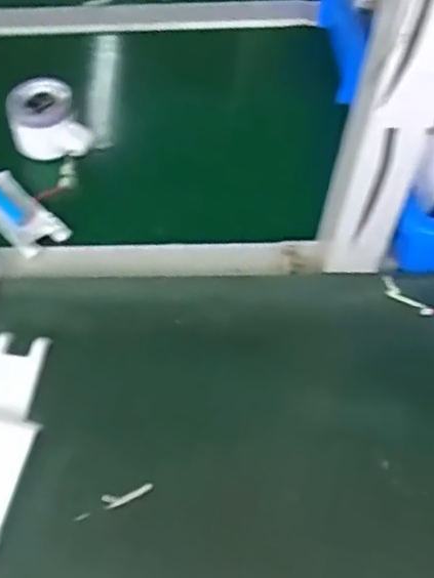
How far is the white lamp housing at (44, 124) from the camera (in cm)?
62.1
